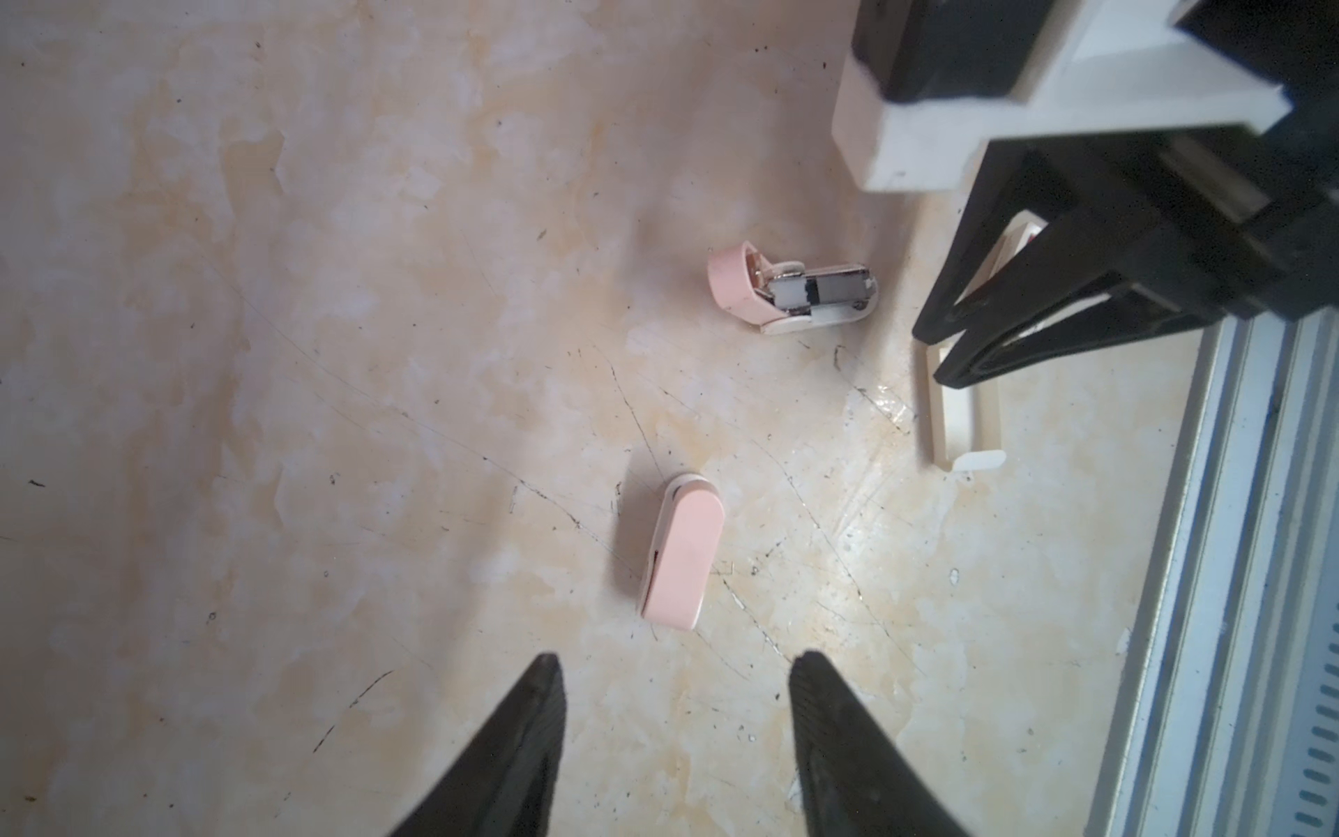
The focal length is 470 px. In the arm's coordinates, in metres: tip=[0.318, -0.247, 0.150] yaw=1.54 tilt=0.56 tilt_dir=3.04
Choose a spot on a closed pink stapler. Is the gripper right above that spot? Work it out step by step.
Closed pink stapler: pixel (681, 555)
Going straight down, the gripper lands at: (661, 565)
Gap right in the picture: about 0.008 m
Gap up in the picture: about 0.004 m
Picture right, in the arm's axes = (cos(yaw), sin(yaw)) = (cos(1.54), sin(1.54)) = (0.031, 1.000)
Picture up, in the arm's axes = (-sin(yaw), cos(yaw)) = (-1.000, 0.031)
Move = gap right * picture right + gap up * picture up = 0.008 * (0.031, 1.000) + 0.004 * (-1.000, 0.031) = (-0.004, 0.008) m
Target = tip + move = (0.318, -0.247) + (-0.004, 0.008) = (0.314, -0.239) m
Distance to move = sqrt((-0.004)^2 + 0.008^2) = 0.009 m
Lined up (within 0.02 m)? 0.009 < 0.02, so yes
